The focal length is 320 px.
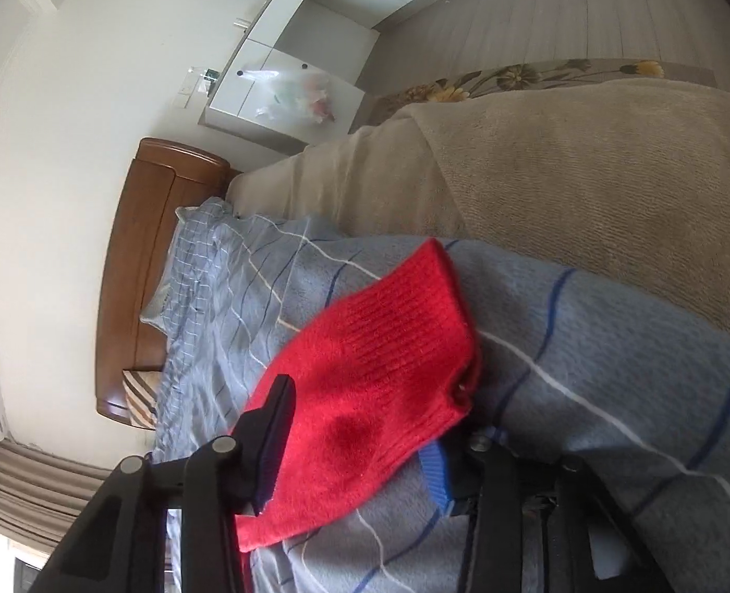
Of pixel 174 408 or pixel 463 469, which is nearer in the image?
pixel 463 469

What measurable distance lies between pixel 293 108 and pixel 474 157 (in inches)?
53.74

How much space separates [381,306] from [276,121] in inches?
56.05

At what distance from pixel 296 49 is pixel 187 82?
699 mm

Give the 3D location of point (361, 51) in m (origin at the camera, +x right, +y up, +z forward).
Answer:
(0.002, 1.662, 1.709)

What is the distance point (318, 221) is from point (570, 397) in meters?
0.20

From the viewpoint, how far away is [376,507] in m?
0.10

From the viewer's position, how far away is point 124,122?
121.7 cm

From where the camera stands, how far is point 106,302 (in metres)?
1.38

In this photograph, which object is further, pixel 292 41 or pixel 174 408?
pixel 292 41

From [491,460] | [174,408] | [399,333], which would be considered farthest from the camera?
[174,408]

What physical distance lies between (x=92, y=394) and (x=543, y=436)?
2442mm

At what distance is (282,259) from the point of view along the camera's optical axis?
9.66 inches

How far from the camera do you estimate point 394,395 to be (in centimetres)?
10.0

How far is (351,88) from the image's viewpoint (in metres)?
1.35

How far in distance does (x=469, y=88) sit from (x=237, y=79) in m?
0.97

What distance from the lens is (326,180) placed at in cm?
33.4

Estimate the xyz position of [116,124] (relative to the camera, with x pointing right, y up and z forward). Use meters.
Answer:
(-1.373, 0.977, 1.195)

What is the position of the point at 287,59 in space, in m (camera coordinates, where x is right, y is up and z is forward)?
(-0.340, 1.092, 1.143)

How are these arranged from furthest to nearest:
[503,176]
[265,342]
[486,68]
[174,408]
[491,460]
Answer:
[174,408] > [486,68] > [265,342] > [503,176] > [491,460]

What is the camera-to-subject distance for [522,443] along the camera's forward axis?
79mm

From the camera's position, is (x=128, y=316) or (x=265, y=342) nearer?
(x=265, y=342)

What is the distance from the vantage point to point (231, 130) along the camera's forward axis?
1.44 m
